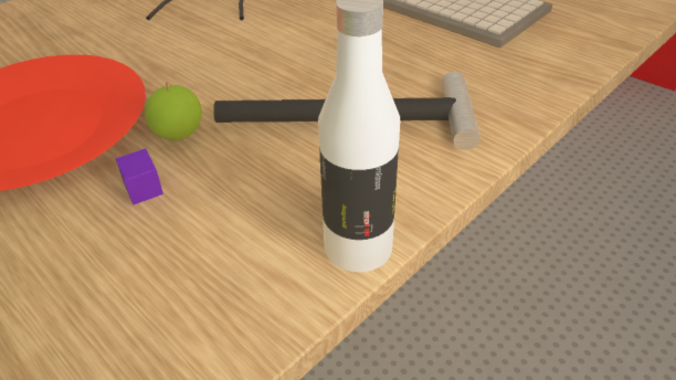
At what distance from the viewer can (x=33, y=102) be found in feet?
2.320

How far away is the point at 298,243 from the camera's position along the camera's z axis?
536mm

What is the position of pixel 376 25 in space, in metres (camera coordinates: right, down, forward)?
(0.024, -0.104, 0.376)

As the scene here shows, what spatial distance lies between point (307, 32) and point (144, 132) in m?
0.288

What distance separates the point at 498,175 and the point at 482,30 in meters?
0.271

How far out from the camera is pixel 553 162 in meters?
1.662

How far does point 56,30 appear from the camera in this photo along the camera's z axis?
33.73 inches

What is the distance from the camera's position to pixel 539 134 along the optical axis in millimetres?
646

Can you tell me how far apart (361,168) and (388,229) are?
80 millimetres

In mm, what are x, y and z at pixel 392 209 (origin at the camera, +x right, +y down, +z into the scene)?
(44, 15, 484)

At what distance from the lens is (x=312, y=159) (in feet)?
2.041

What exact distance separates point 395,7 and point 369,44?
1.659 feet

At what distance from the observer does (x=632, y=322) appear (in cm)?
129.2

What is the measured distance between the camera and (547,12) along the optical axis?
2.747 feet

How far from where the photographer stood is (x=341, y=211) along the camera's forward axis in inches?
18.39

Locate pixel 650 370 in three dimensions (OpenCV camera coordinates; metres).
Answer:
(0.593, 0.344, 1.211)
